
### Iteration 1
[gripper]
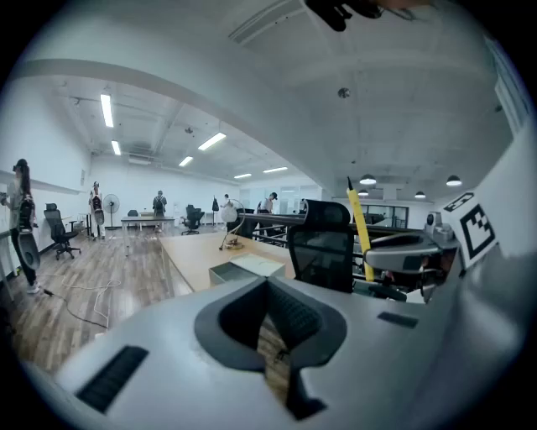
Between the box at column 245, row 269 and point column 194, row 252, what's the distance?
50 centimeters


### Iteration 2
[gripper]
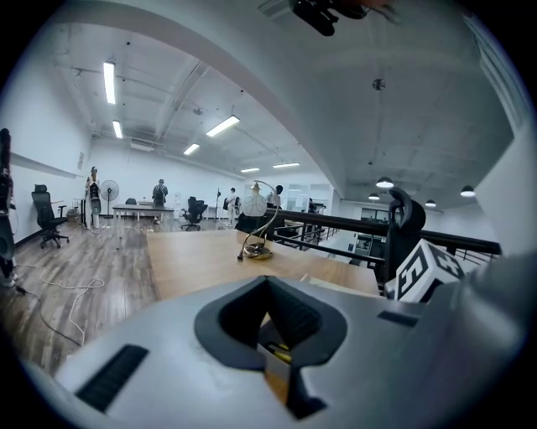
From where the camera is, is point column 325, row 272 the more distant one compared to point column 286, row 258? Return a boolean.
False

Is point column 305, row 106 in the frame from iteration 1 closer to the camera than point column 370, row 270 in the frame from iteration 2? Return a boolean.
False

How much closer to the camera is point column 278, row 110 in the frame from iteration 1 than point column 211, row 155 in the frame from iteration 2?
348 centimeters

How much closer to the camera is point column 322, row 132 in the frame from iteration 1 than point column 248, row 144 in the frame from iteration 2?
129 centimeters

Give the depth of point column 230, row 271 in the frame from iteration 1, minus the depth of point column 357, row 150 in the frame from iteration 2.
-298 centimeters

